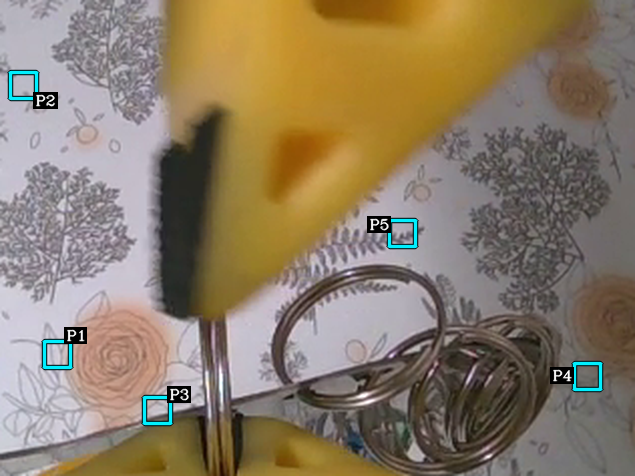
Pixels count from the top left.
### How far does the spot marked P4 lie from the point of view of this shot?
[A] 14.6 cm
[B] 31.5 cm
B

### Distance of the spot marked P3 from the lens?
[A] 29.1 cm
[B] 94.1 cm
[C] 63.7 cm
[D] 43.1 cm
A

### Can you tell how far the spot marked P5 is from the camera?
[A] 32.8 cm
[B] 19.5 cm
A

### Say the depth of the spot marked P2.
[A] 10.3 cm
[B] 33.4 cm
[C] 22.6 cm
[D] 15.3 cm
B

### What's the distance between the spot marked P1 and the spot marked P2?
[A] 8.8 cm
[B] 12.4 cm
B

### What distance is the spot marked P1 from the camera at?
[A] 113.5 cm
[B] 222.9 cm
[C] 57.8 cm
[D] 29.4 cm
D

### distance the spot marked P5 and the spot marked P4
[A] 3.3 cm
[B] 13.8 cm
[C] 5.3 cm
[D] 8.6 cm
D

